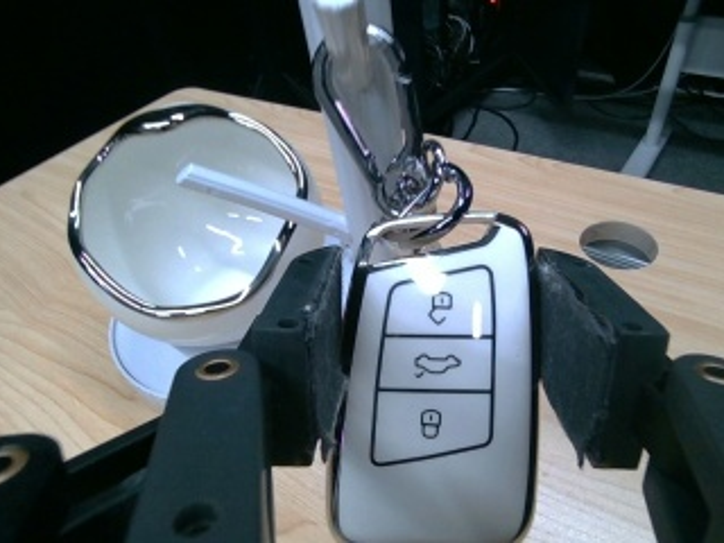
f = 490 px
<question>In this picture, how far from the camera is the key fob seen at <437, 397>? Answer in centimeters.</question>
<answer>8.8cm</answer>
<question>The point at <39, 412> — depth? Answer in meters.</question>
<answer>0.302m</answer>
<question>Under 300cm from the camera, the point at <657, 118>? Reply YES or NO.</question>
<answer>YES</answer>
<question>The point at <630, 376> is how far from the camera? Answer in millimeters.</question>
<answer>70mm</answer>
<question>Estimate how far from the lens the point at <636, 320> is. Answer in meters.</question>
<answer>0.072m</answer>
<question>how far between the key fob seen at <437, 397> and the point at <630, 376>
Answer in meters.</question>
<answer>0.032m</answer>
